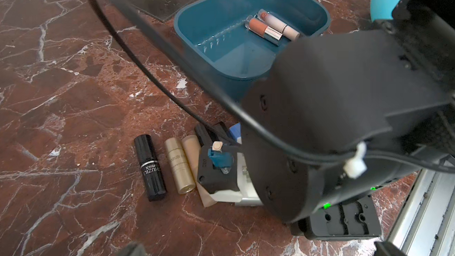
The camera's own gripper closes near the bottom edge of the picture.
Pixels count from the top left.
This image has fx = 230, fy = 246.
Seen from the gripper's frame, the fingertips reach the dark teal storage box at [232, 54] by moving 1.7 in left, 0.1 in up and 13.8 in forward.
